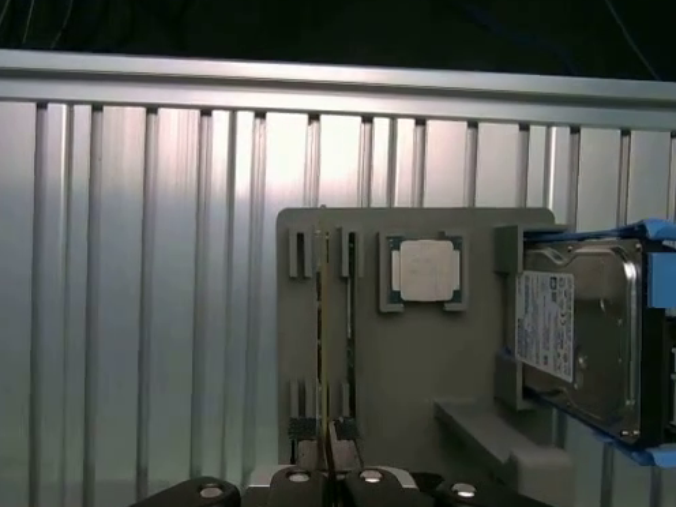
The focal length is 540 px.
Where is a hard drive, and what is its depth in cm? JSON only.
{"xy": [594, 350], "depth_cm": 27.9}
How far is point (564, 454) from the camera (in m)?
0.264
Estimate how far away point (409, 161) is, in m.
0.399
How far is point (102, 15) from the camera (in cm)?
119.4
